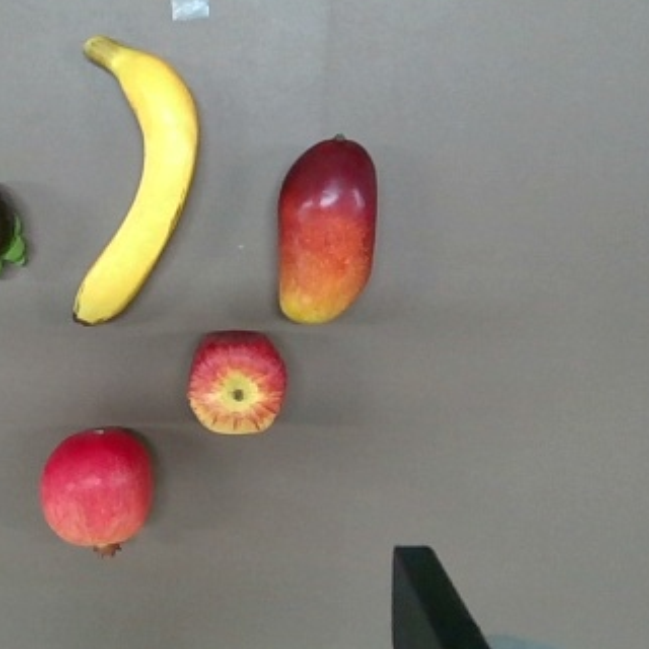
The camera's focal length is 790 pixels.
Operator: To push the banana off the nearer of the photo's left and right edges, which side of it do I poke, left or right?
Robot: right
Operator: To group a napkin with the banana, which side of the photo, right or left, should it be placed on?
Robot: left
